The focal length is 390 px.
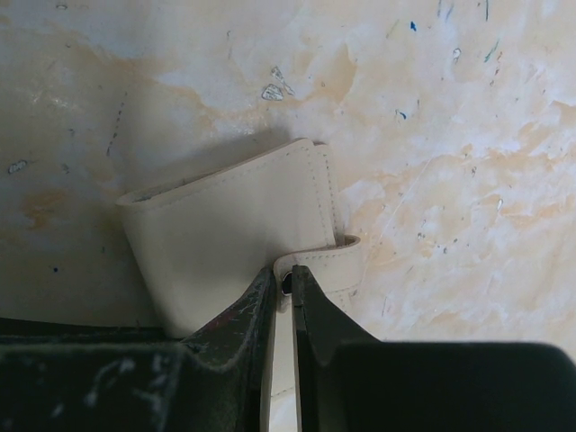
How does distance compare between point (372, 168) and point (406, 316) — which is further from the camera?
point (406, 316)

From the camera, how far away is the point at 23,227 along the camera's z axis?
0.13 metres

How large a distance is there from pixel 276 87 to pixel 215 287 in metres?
0.08

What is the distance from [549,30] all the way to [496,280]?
13.3 centimetres

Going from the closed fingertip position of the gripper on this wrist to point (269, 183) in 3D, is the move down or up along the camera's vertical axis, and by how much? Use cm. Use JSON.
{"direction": "up", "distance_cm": 3.3}

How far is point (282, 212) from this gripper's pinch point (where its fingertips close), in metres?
0.02

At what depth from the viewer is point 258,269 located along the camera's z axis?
0.15m

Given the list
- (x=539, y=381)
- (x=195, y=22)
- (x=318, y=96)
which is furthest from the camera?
(x=318, y=96)

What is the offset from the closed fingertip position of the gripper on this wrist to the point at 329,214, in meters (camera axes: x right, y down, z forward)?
(0.018, -0.022, 0.003)

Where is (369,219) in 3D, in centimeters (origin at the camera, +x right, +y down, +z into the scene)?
(3.7, 0.1, 17.7)

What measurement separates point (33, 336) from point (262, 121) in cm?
9.9

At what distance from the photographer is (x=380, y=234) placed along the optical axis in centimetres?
18.2

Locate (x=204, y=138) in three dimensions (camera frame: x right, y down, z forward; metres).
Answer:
(-0.029, -0.028, 0.139)

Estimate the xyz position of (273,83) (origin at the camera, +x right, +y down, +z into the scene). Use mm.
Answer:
(-5, -48, 141)

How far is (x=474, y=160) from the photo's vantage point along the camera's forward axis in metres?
0.19

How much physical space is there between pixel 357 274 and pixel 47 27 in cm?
13.6

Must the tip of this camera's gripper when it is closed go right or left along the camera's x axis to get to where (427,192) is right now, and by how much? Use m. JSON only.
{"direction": "right", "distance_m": 0.067}

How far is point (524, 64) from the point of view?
0.18 meters

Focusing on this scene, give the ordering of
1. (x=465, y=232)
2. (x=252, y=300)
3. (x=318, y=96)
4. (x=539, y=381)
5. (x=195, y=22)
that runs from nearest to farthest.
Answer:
(x=539, y=381) < (x=252, y=300) < (x=195, y=22) < (x=318, y=96) < (x=465, y=232)

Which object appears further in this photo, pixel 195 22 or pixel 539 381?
pixel 195 22

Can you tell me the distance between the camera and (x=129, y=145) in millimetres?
130

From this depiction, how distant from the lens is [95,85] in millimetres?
121

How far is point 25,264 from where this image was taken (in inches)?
5.14

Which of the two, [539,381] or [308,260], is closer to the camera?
[539,381]

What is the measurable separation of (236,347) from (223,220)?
0.214 feet

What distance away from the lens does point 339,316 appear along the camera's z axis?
94 mm
